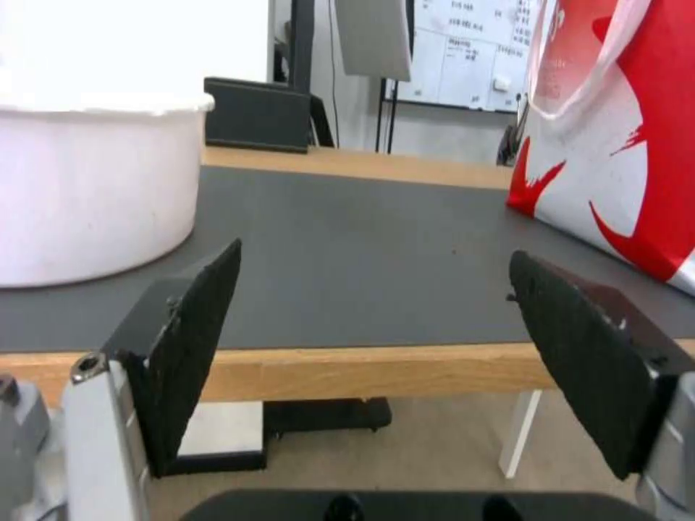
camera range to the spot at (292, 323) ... 24.3 cm
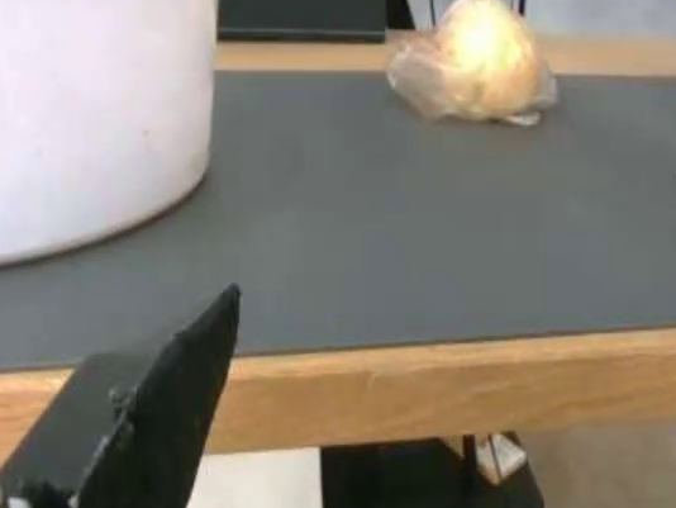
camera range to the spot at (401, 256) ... 26.4 cm
